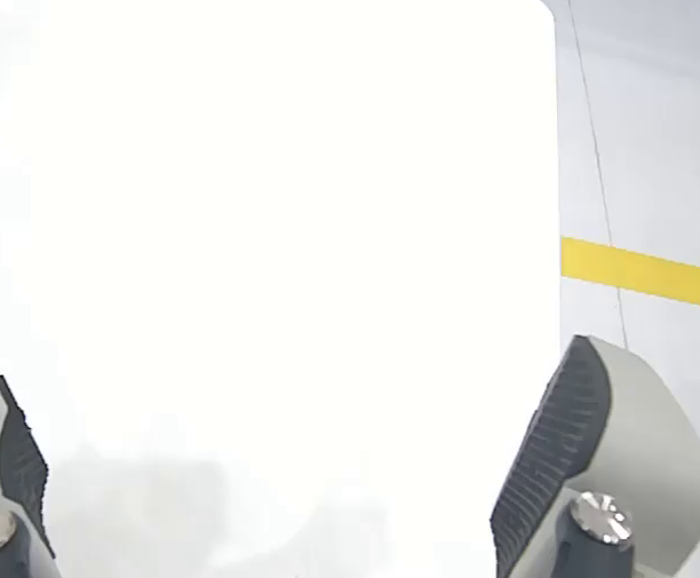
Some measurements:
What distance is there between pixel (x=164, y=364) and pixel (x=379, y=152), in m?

0.166 metres

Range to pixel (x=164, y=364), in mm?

233 millimetres

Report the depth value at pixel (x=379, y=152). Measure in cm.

31.5 centimetres

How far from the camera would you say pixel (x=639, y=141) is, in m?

1.362 metres

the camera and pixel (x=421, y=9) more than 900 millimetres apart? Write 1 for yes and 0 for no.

0

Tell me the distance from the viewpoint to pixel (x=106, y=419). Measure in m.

0.218 metres

